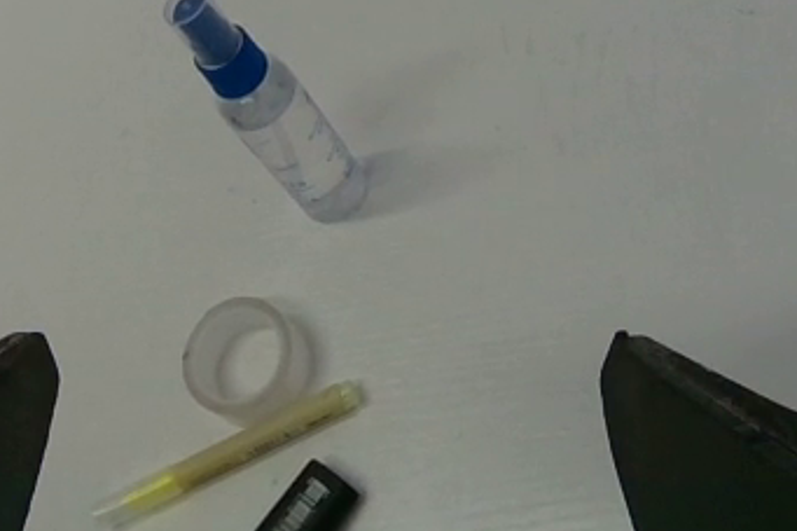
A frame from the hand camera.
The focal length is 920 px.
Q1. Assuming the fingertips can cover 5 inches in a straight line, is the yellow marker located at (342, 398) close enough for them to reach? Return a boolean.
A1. False

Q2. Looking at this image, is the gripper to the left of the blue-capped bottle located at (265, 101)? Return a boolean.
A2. False

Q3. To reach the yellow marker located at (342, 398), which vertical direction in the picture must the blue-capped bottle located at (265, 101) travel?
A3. Down

